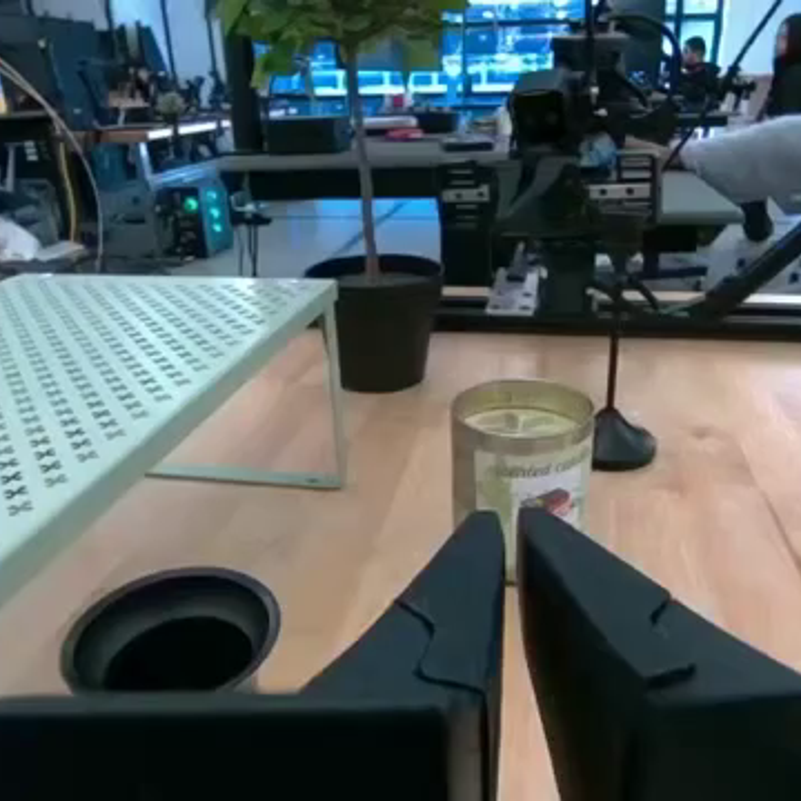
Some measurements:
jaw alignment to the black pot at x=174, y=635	5 centimeters to the left, 2 centimeters down
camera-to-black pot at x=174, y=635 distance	12 centimeters
